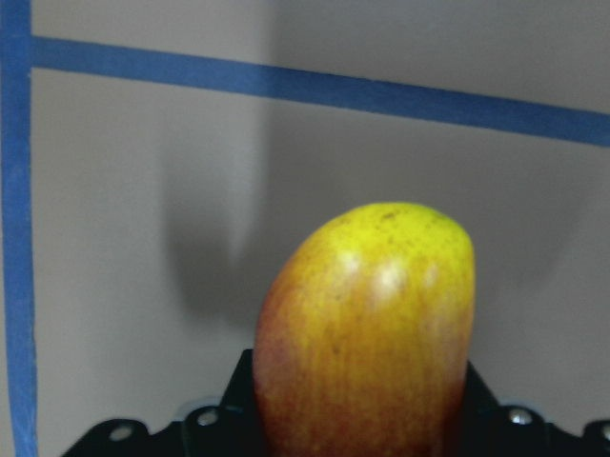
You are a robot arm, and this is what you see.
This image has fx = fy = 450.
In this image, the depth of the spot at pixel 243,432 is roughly eleven centimetres.
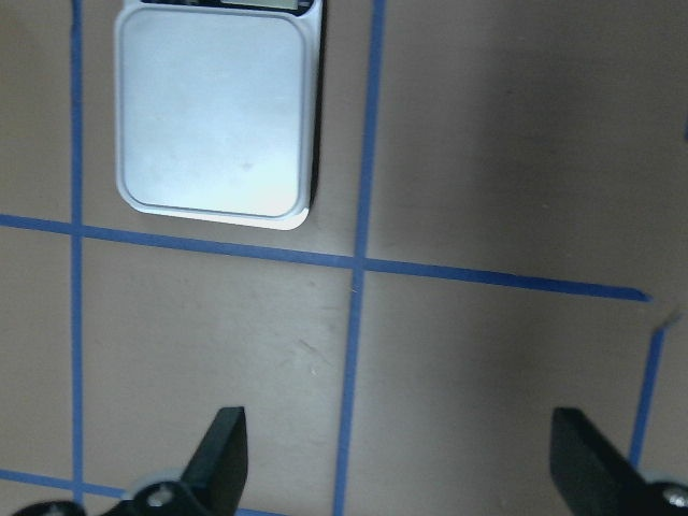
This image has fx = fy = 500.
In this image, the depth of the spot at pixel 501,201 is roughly forty centimetres.
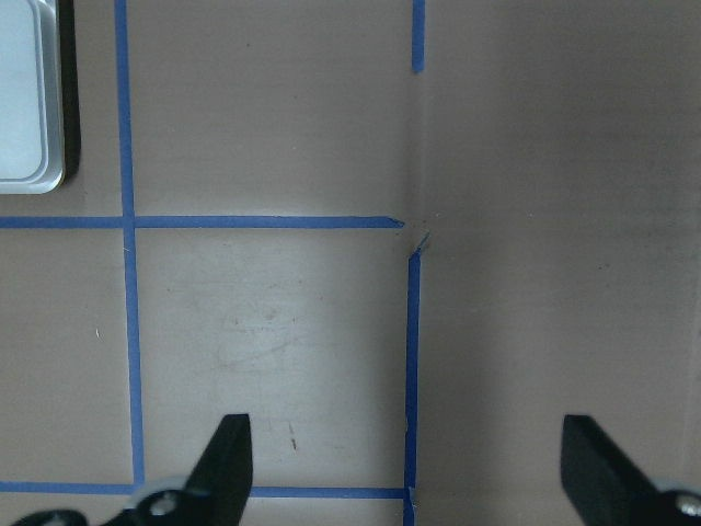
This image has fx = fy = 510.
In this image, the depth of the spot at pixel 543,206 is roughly forty-two centimetres.
